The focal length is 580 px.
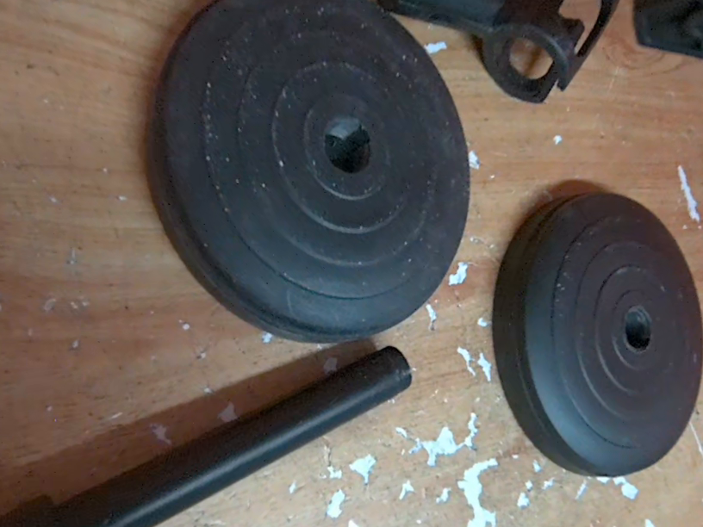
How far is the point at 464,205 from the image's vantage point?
0.213 metres

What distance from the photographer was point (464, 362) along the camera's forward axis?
0.732ft

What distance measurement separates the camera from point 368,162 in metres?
0.190

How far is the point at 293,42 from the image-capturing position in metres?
0.187

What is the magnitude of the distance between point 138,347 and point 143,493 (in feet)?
0.135

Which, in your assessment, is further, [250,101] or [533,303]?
[533,303]

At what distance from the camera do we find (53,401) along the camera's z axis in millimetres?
155

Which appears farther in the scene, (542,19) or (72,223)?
(542,19)

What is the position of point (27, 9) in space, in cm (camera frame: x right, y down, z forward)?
(-9.2, -6.6, 17.2)

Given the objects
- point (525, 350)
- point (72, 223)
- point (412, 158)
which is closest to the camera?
point (72, 223)

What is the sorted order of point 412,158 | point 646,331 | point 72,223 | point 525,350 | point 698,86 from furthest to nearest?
1. point 698,86
2. point 646,331
3. point 525,350
4. point 412,158
5. point 72,223

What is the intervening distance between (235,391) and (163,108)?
80 mm

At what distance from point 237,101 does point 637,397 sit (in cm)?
18.9

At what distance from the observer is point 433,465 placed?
208mm

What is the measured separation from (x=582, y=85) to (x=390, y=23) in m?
0.117

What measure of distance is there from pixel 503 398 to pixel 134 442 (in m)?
0.141

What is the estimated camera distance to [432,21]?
23.8 centimetres

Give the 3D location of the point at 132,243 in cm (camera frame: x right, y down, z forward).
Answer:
(-6.5, -0.5, 17.3)

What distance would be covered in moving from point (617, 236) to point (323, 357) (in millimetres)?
136

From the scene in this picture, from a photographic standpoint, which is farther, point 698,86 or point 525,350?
point 698,86

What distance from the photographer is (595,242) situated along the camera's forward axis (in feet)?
0.788

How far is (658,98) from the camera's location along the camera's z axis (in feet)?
1.004

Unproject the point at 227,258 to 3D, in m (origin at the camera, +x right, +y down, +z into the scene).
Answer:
(-0.035, 0.000, 0.167)
